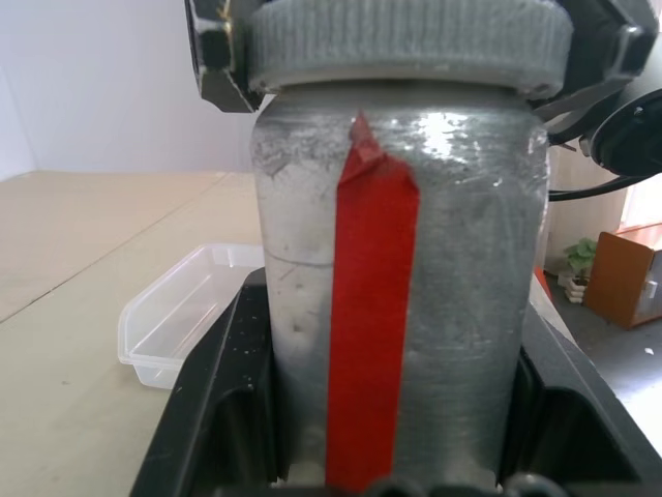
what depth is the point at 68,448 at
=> Roughly 0.186 m.
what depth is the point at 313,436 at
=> Roughly 0.062 m.
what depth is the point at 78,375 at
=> Roughly 0.231 m.
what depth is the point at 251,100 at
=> Roughly 0.067 m.
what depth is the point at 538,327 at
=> Roughly 0.069 m.
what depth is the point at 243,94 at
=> Roughly 0.064 m.
